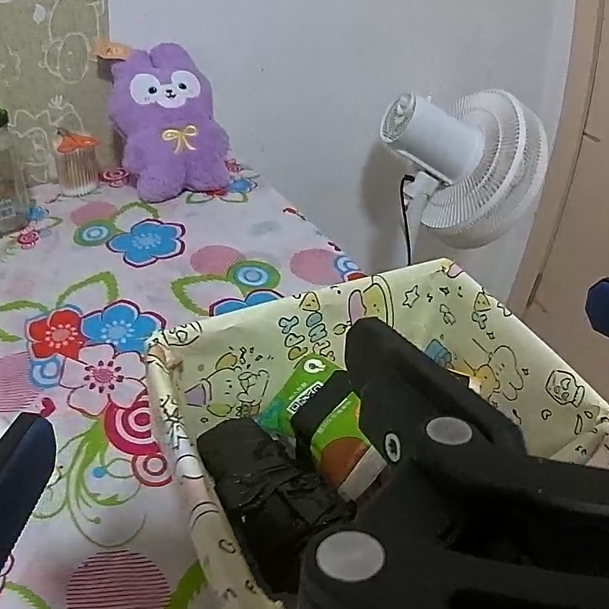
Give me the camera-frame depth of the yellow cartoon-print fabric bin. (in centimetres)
approximately 24.8 centimetres

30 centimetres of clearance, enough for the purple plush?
yes

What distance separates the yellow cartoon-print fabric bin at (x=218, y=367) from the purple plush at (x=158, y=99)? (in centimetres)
approximately 41.4 centimetres

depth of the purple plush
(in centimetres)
approximately 54.7 centimetres

